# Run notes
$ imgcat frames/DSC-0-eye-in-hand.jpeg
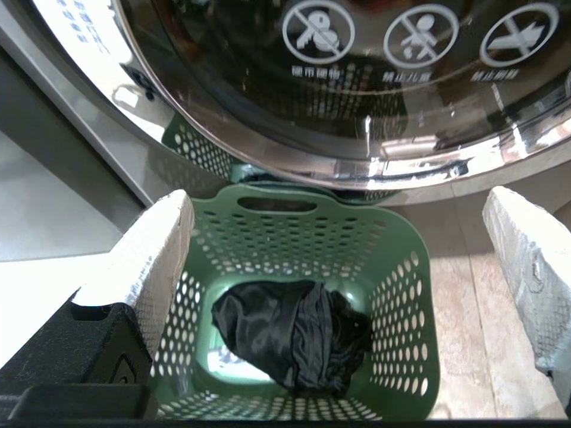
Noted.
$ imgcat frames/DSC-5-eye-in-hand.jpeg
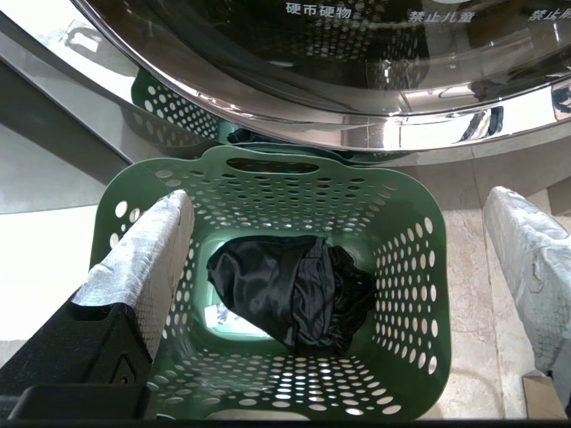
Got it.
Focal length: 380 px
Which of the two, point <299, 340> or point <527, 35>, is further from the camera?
Point <299, 340>.
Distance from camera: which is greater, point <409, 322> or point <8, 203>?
Point <8, 203>.
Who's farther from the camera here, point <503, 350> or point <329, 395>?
Point <503, 350>.
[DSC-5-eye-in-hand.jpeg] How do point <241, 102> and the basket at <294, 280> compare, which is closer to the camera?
Point <241, 102>.
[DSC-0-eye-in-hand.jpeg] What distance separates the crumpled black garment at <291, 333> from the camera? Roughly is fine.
25 inches.
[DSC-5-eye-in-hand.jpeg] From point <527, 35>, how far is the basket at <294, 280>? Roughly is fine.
17 inches.
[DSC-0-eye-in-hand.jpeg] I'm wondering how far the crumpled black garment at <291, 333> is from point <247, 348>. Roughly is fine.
4 inches.
